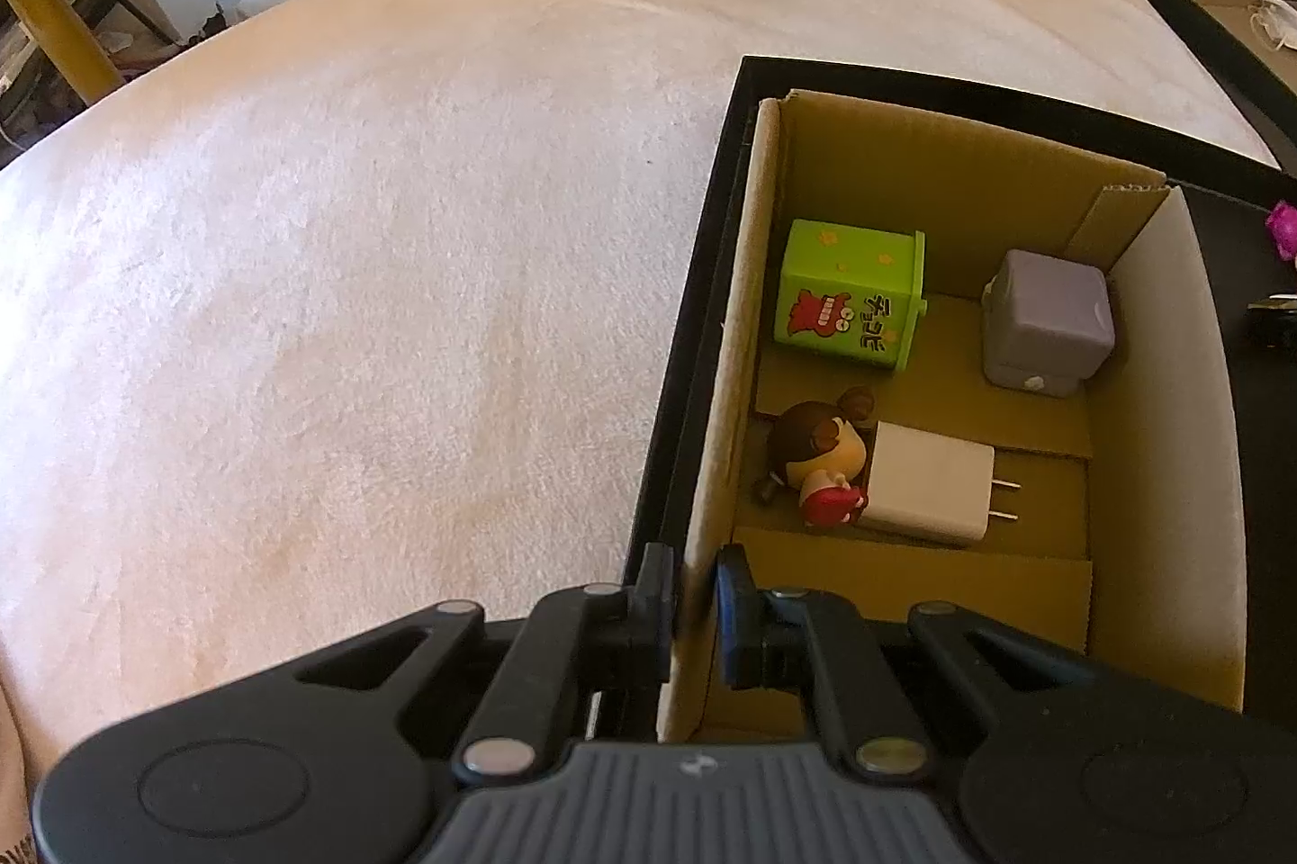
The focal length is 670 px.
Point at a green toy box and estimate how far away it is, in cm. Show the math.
Pixel: (849, 294)
Edge pixels: (778, 286), (924, 304)
Apparent span = √((924 - 778)² + (304 - 286)²) = 147 px
Real span ≈ 5.0 cm
Depth = focal length · real span / apparent span = 670 · 5.0 / 147 = 22.8 cm
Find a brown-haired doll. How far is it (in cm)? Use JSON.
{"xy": [817, 460], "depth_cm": 22.0}
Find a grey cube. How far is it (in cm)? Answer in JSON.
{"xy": [1049, 326], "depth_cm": 21.4}
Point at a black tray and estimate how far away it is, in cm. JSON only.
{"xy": [696, 301], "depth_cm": 25.8}
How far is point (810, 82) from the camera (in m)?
0.32
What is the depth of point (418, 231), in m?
0.32
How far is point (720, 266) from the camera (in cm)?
27.7
